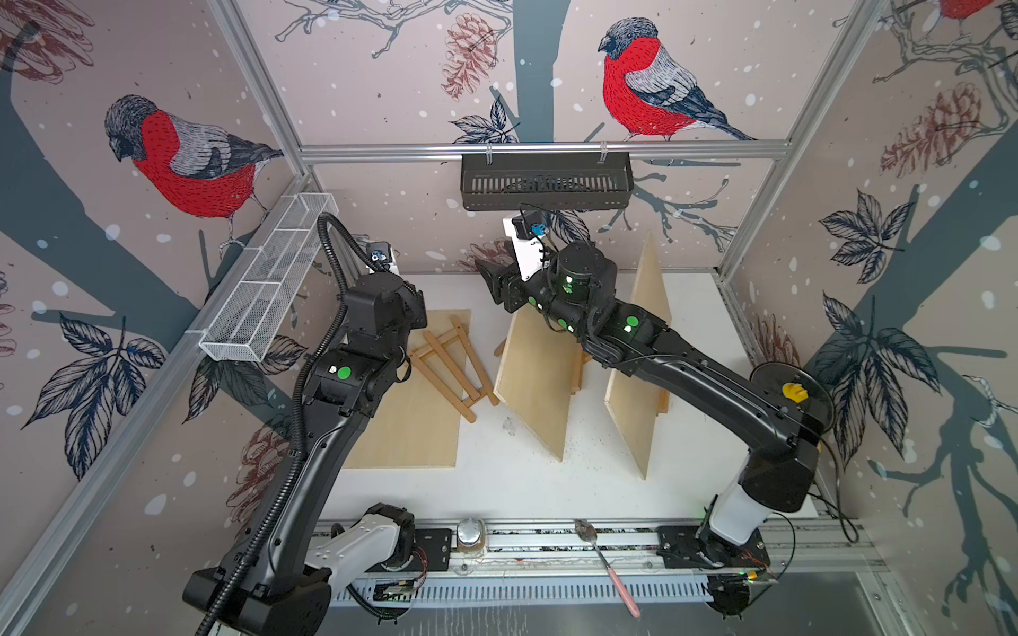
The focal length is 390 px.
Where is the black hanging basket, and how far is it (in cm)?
(486, 184), 94.9 cm
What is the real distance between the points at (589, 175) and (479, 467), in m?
0.74
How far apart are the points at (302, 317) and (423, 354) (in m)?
0.33
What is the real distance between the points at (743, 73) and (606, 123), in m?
0.30
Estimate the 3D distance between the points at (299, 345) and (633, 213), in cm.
97.3
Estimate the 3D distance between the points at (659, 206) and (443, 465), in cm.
88.5
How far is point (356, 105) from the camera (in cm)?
89.6
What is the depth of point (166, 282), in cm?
62.3
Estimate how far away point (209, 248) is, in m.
0.71
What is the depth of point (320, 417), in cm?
42.7
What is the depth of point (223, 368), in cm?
73.8
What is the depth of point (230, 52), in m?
0.76
